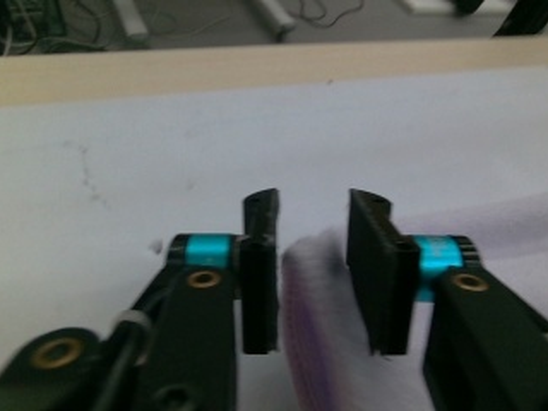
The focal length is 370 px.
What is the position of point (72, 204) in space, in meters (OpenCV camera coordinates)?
(-0.080, 0.000, 0.148)

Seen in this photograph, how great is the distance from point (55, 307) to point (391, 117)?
0.19 m

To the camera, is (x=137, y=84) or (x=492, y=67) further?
(x=492, y=67)

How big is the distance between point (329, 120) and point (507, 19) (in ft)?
4.09

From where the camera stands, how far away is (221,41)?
4.660 feet

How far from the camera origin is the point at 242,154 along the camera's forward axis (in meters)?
0.18

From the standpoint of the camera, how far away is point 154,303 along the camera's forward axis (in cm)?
6.8

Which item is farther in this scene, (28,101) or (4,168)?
(28,101)

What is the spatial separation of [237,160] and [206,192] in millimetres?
25

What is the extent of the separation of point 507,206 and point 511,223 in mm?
11

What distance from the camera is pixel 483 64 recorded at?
0.30 metres

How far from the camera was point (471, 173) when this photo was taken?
19.9 centimetres

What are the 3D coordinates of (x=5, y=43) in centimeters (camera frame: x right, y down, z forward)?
(-81.9, -49.5, 113.6)

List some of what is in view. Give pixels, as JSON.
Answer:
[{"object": "towel", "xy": [317, 283]}]

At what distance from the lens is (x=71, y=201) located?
14.9 cm

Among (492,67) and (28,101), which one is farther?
(492,67)

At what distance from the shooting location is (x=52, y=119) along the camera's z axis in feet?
0.57

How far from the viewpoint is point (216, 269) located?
72 mm
